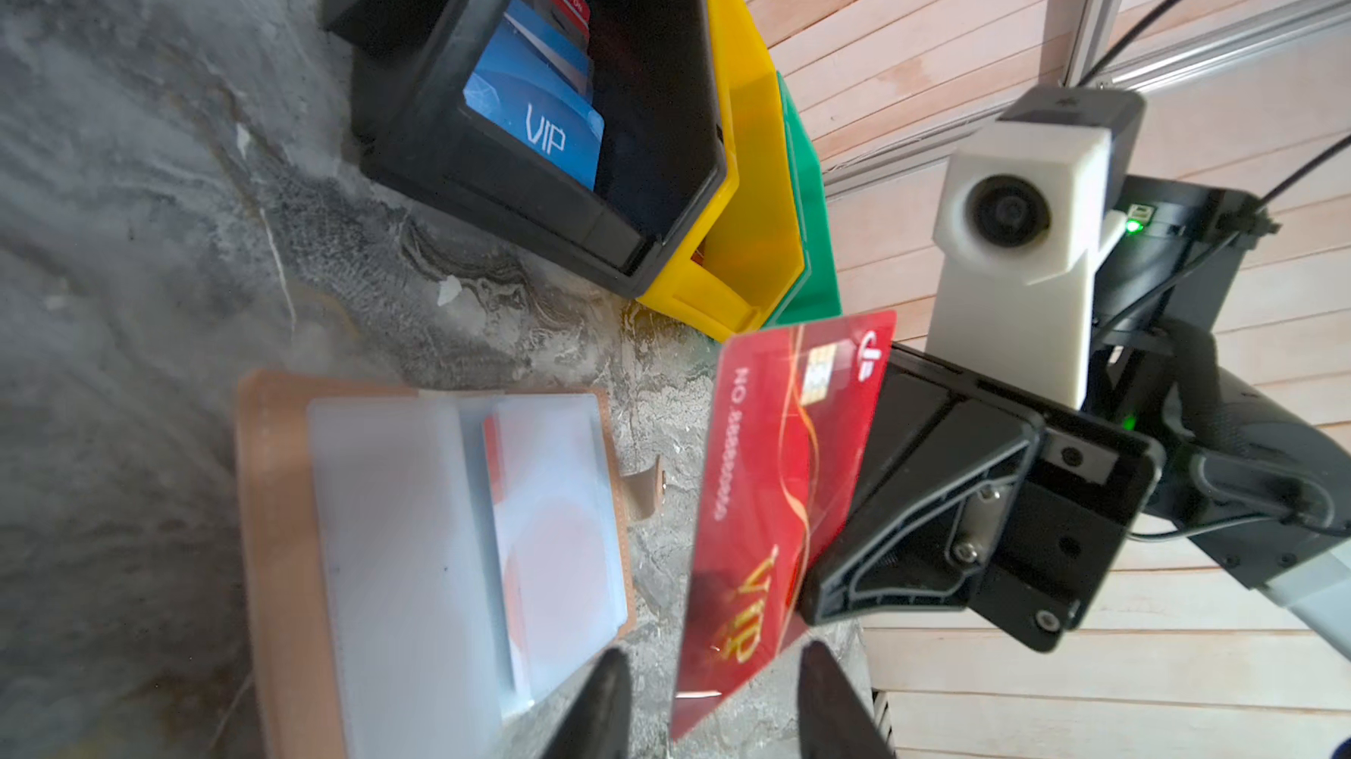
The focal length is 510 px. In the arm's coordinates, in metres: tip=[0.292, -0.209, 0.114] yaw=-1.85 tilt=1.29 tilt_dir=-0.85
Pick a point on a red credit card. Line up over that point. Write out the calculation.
Red credit card: at (779, 480)
Going straight down, the gripper lands at: (681, 678)
Error right in the picture ≈ -0.001 m
Error up in the picture ≈ 0.033 m
Picture right, in the arm's axes = (cos(yaw), sin(yaw)) = (cos(-1.85), sin(-1.85)) = (-0.276, -0.961)
Picture up, in the arm's axes = (-sin(yaw), cos(yaw)) = (0.961, -0.276)
Move = error right * picture right + error up * picture up = -0.001 * (-0.276, -0.961) + 0.033 * (0.961, -0.276) = (0.032, -0.008) m
Goal = tip + move = (0.292, -0.209) + (0.032, -0.008) = (0.324, -0.217) m
Length of the move = sqrt(0.032^2 + (-0.008)^2) = 0.033 m
Lined up before the move (within 0.02 m)? 0.033 >= 0.02, so no
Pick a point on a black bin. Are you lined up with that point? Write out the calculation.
Black bin: at (505, 173)
Going straight down, the gripper lands at: (681, 678)
Error right in the picture ≈ -0.023 m
Error up in the picture ≈ 0.129 m
Picture right, in the arm's axes = (cos(yaw), sin(yaw)) = (cos(-1.85), sin(-1.85)) = (-0.276, -0.961)
Picture up, in the arm's axes = (-sin(yaw), cos(yaw)) = (0.961, -0.276)
Move = error right * picture right + error up * picture up = -0.023 * (-0.276, -0.961) + 0.129 * (0.961, -0.276) = (0.130, -0.014) m
Goal = tip + move = (0.292, -0.209) + (0.130, -0.014) = (0.422, -0.223) m
Length of the move = sqrt(0.130^2 + (-0.014)^2) = 0.131 m
Lined up (within 0.02 m)? 0.131 >= 0.02, so no
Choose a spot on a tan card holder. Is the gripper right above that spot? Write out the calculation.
Tan card holder: at (275, 543)
Going straight down, the gripper lands at: (681, 678)
Error right in the picture ≈ -0.040 m
Error up in the picture ≈ 0.024 m
Picture right, in the arm's axes = (cos(yaw), sin(yaw)) = (cos(-1.85), sin(-1.85)) = (-0.276, -0.961)
Picture up, in the arm's axes = (-sin(yaw), cos(yaw)) = (0.961, -0.276)
Move = error right * picture right + error up * picture up = -0.040 * (-0.276, -0.961) + 0.024 * (0.961, -0.276) = (0.034, 0.032) m
Goal = tip + move = (0.292, -0.209) + (0.034, 0.032) = (0.326, -0.177) m
Length of the move = sqrt(0.034^2 + 0.032^2) = 0.047 m
Lined up (within 0.02 m)? 0.047 >= 0.02, so no
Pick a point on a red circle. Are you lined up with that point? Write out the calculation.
Red circle: at (552, 558)
Going straight down, the gripper lands at: (681, 678)
Error right in the picture ≈ 0.049 m (measured parallel to the ground, though from here the point appears left of the landing spot)
Error up in the picture ≈ 0.035 m
Picture right, in the arm's axes = (cos(yaw), sin(yaw)) = (cos(-1.85), sin(-1.85)) = (-0.276, -0.961)
Picture up, in the arm's axes = (-sin(yaw), cos(yaw)) = (0.961, -0.276)
Move = error right * picture right + error up * picture up = 0.049 * (-0.276, -0.961) + 0.035 * (0.961, -0.276) = (0.020, -0.057) m
Goal = tip + move = (0.292, -0.209) + (0.020, -0.057) = (0.312, -0.266) m
Length of the move = sqrt(0.020^2 + (-0.057)^2) = 0.060 m
Lined up (within 0.02 m)? 0.060 >= 0.02, so no
